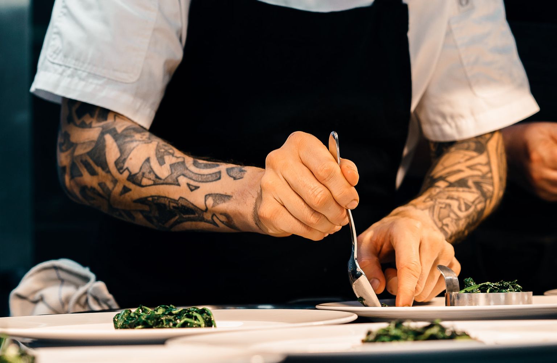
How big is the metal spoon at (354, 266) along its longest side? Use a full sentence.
The span of the metal spoon at (354, 266) along its longest direction is 8.1 in.
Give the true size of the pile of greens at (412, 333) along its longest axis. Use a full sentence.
Tip to tip, the pile of greens at (412, 333) measures about 3.5 in.
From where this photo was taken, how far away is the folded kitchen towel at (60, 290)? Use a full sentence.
The depth at the folded kitchen towel at (60, 290) is 48.2 in.
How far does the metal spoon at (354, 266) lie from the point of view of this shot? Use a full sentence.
Measured from the camera, the metal spoon at (354, 266) is 41.6 in away.
